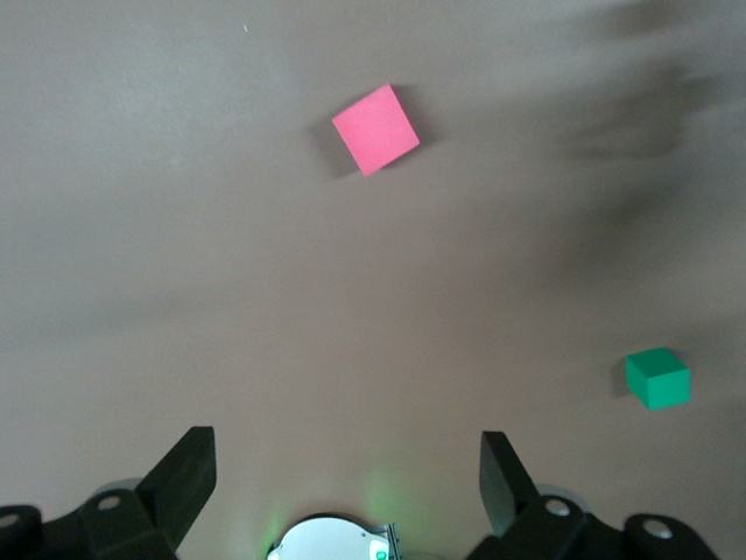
To get the pink cube at (374, 127) to the green cube at (656, 373), which way does it have to go in the frame: down or up?
[A] up
[B] down
[B] down
The green cube at (656, 373): which way does the pink cube at (374, 127) have to move to get there, right or left?
[A] left
[B] right
[B] right
if the fingers only open to 0.079 m, is the pink cube at (374, 127) narrow enough for them?
[A] No
[B] Yes
[B] Yes
